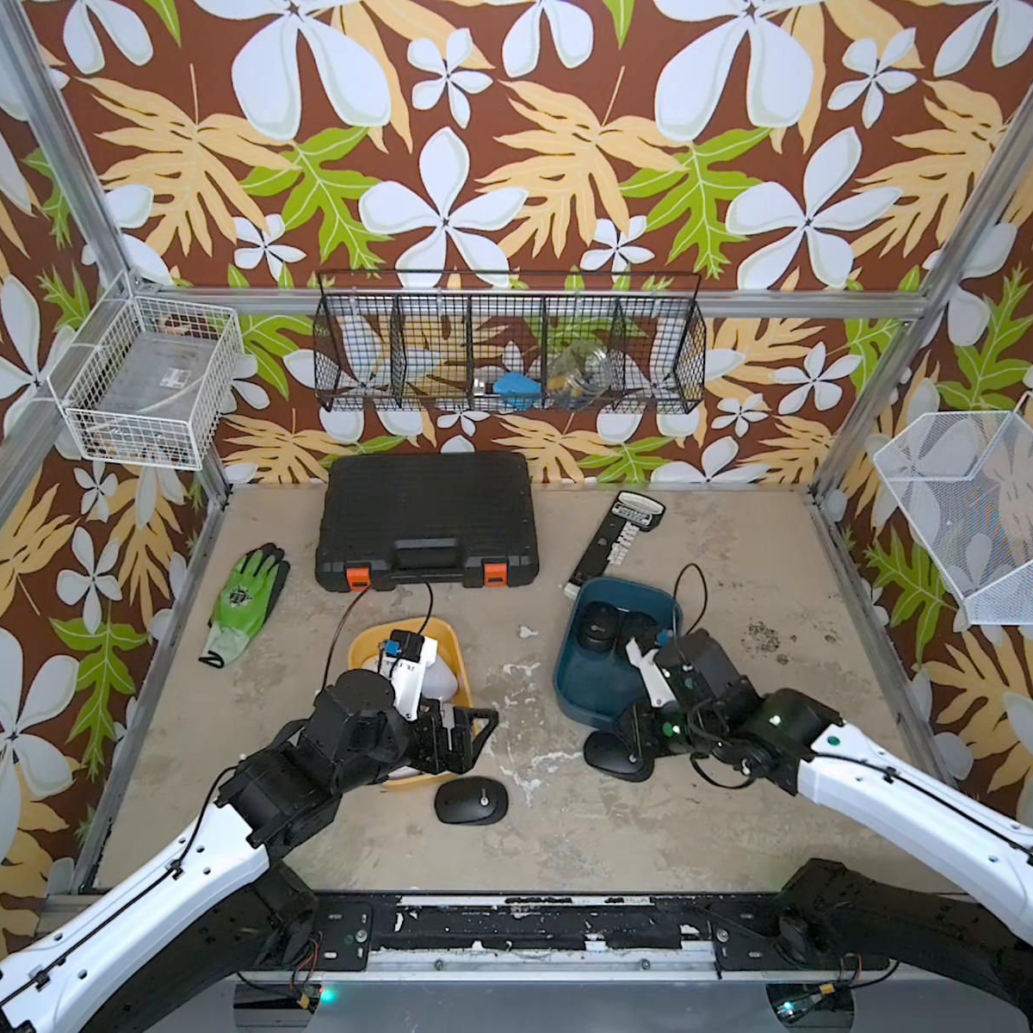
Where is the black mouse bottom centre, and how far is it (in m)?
(459, 801), 0.838 m
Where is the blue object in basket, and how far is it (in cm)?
(522, 392), 94.9 cm
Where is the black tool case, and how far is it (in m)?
(404, 516), 1.107 m
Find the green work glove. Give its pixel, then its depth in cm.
(246, 597), 104.1 cm
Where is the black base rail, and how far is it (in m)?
(343, 934), 0.756 m
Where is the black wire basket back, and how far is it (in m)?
(412, 341), 0.992 m
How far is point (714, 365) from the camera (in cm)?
104.5
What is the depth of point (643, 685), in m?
0.735
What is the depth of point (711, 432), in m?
1.173
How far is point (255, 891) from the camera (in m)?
0.651
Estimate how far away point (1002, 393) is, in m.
0.831
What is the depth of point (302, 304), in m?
0.924
